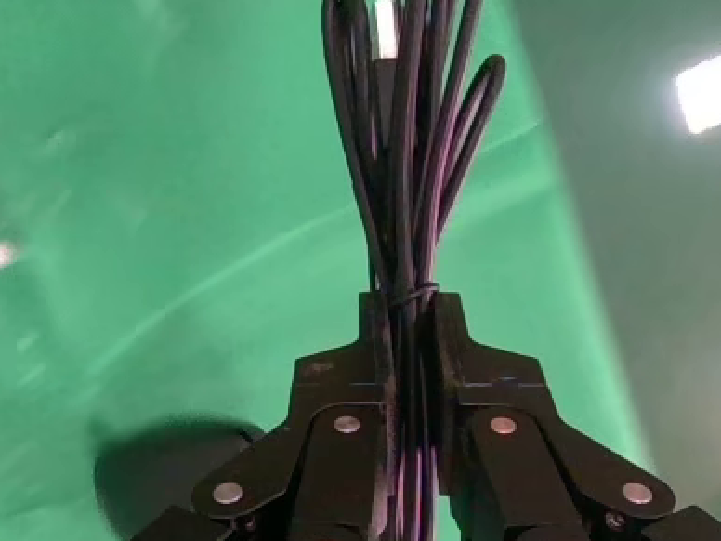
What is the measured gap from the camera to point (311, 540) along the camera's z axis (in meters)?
0.088

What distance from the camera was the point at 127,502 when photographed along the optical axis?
1.019 feet

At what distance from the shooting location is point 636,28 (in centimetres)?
42.2

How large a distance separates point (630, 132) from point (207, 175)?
0.222 metres

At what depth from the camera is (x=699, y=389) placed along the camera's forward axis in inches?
17.46

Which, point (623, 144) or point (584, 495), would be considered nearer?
point (584, 495)

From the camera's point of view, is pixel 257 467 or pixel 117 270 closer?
pixel 257 467

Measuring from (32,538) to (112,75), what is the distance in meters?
0.176

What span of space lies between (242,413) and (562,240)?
0.578 feet

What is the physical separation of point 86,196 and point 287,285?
0.086 m

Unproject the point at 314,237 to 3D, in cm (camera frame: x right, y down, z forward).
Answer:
(-1.9, -1.4, 34.4)

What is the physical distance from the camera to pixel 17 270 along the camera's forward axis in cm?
29.5

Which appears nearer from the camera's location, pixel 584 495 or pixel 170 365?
pixel 584 495

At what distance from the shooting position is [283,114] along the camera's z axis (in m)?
0.341

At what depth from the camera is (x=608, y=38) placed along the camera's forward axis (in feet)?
1.356

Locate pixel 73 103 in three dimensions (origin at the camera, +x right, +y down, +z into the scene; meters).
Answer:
(-0.107, -0.062, 0.305)

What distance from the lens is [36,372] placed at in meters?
0.297

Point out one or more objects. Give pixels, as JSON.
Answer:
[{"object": "bundled thin cord", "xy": [417, 67]}]
